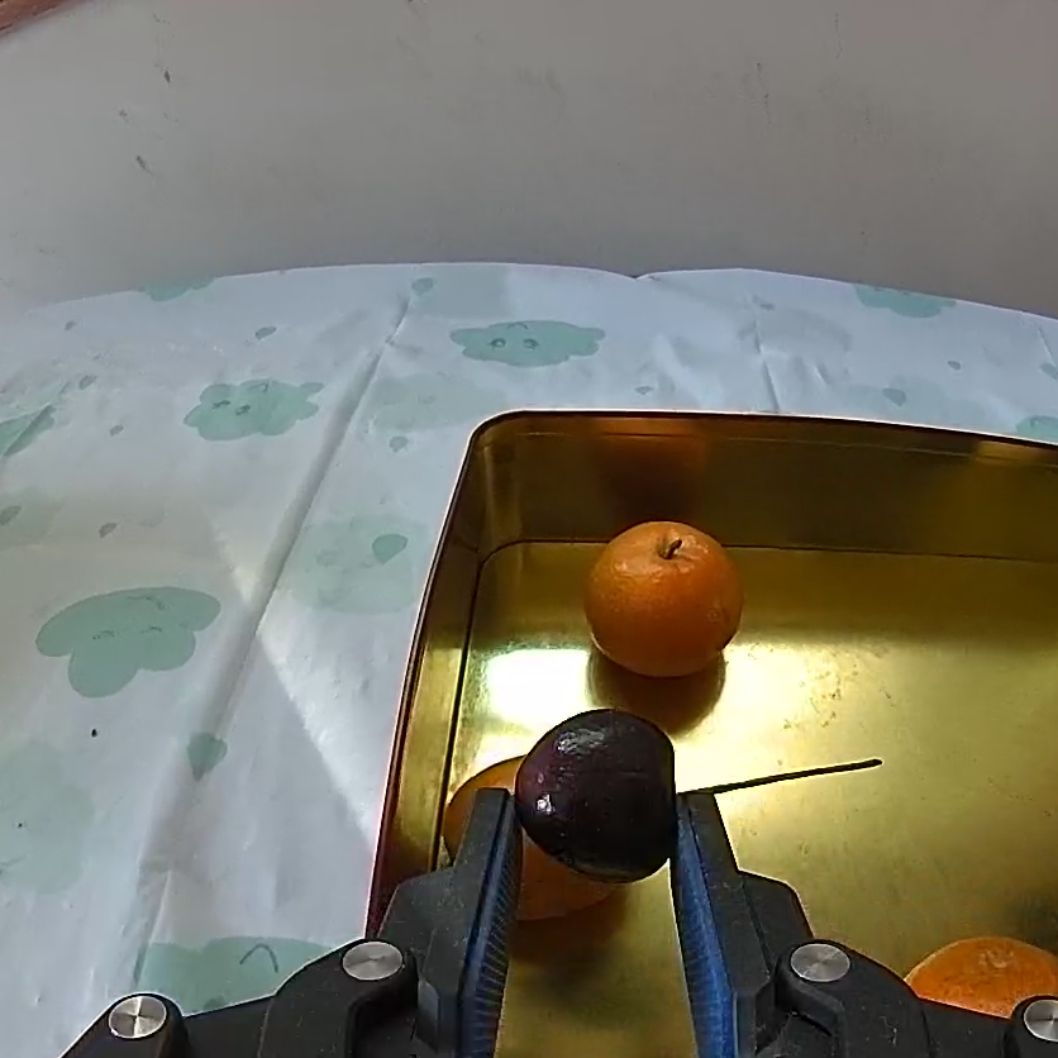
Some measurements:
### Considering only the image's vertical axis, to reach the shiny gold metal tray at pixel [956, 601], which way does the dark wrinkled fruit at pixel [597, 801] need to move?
up

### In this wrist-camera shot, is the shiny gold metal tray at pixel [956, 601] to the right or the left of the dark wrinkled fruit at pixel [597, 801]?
right

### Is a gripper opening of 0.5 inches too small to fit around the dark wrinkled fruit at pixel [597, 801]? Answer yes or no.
yes

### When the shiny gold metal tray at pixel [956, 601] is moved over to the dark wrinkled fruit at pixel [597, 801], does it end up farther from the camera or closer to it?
closer

